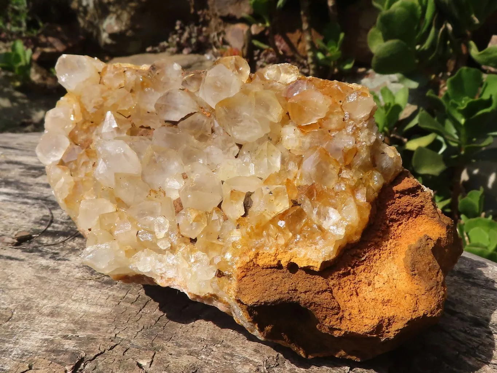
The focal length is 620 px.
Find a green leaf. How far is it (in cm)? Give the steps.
Location: (393, 58)
Endpoints: (371, 61), (414, 56)
Size in pixels = √((414 - 371)² + (61 - 56)²) = 43 px
Real size ≈ 2.9 cm
Depth = focal length × real size / size in pixels = 620 × 2.9 / 43 = 41.8 cm
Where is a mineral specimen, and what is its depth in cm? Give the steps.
Location: (251, 198)
Endpoints: (51, 111), (445, 290)
Size in pixels = √((445 - 51)² + (290 - 111)²) = 433 px
Real size ≈ 18.7 cm
Depth = focal length × real size / size in pixels = 620 × 18.7 / 433 = 26.8 cm
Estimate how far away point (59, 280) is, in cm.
31.4
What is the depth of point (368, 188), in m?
0.262
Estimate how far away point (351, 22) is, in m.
0.564
